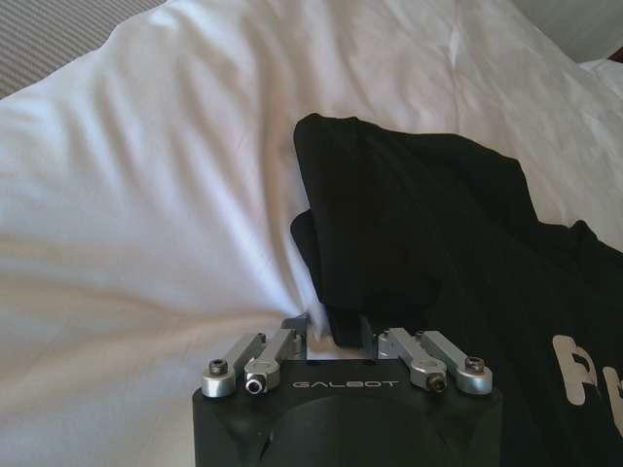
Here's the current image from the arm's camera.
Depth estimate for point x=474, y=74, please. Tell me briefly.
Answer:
I'd estimate 22.1 inches.
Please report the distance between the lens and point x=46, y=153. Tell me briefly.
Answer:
Close to 7.0 inches.
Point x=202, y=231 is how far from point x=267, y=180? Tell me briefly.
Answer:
Best guess: 2.1 inches.
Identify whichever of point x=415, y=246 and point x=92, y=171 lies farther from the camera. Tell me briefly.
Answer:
It would be point x=415, y=246.
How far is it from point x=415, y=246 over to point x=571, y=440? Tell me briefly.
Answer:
approx 5.9 inches
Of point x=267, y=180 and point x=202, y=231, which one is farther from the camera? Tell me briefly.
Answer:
Point x=267, y=180 is further.
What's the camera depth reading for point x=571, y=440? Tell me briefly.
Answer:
The depth is 9.1 inches.
